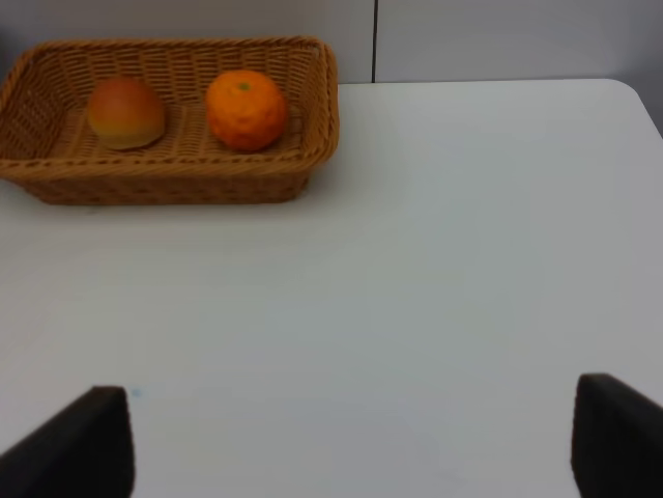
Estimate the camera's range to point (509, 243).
50.3 centimetres.
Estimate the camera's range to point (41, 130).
57.8 centimetres.
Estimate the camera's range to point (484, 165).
57.0 centimetres.
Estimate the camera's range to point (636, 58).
64.1 centimetres.
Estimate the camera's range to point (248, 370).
43.0 centimetres.
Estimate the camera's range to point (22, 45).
62.2 centimetres.
